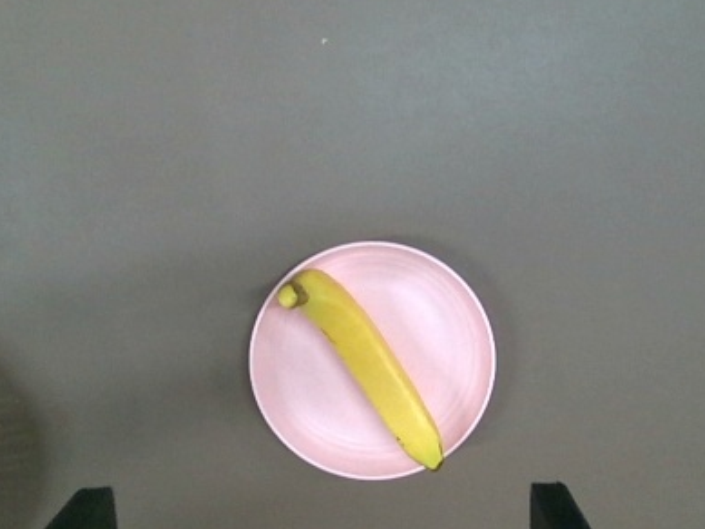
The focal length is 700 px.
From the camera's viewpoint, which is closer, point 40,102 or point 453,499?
point 40,102

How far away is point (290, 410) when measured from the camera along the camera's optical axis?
58.1 centimetres

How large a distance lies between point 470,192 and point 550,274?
0.306 ft

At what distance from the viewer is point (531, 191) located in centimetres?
55.4

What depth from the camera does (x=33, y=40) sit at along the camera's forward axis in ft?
1.802

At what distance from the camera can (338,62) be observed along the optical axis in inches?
21.40

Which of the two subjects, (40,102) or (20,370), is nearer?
(40,102)

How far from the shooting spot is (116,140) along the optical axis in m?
0.560

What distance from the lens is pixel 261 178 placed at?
56.1 cm

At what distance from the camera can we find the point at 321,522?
60.7cm

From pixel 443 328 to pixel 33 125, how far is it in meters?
0.366

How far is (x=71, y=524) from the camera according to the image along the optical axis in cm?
13.3

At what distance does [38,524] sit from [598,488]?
482 mm

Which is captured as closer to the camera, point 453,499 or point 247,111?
point 247,111

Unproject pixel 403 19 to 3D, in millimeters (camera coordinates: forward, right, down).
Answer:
(536, 39, -190)

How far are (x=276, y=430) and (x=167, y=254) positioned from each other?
167 mm

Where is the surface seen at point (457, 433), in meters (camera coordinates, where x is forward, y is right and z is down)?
(0.568, 0.085, 0.137)

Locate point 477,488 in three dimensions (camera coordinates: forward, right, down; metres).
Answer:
(0.597, 0.106, 0.190)

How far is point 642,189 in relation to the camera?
1.807 feet

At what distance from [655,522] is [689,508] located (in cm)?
3.2

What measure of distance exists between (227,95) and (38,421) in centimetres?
31.8
